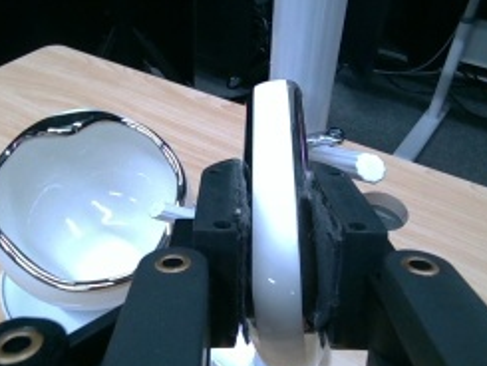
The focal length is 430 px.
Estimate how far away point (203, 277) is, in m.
0.069
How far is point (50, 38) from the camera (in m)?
1.350
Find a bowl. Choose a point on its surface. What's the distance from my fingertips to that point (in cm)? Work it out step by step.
Where the fingertips would meet: at (269, 207), depth ≈ 11.2 cm
Bowl: at (82, 174), depth ≈ 32.3 cm
Forward = object depth - fingertip depth = 32.3 - 11.2 = 21.1 cm
Right of the fingertips ≈ -12.3 cm
Down from the fingertips ≈ -1.3 cm
Straight-line distance = sqrt(forward^2 + right^2 + down^2) = sqrt(21.1^2 + (-12.3)^2 + (-1.3)^2) = 24.5 cm
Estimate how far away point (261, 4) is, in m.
1.673
